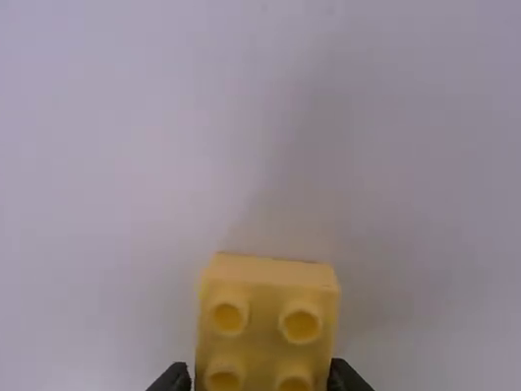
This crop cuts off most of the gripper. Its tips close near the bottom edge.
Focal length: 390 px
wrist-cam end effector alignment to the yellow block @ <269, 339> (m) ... 0.002 right; 0.015 up
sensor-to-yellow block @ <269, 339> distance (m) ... 0.086
